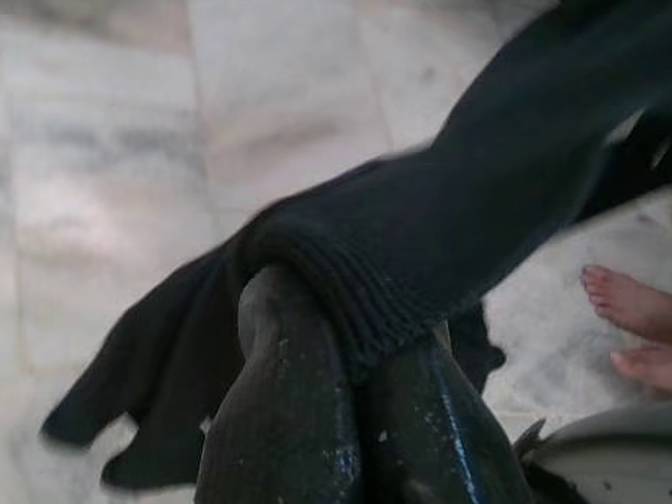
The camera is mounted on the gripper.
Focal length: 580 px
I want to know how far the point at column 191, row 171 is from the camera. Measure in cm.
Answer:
About 86.7 cm from the camera.
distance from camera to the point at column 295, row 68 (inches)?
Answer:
Somewhere near 39.7 in.
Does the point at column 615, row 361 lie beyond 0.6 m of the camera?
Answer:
yep
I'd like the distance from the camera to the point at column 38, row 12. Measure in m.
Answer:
Its depth is about 0.904 m.
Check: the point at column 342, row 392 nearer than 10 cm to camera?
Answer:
yep
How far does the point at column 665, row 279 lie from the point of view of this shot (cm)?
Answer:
The camera is 104.8 cm from the point at column 665, row 279.
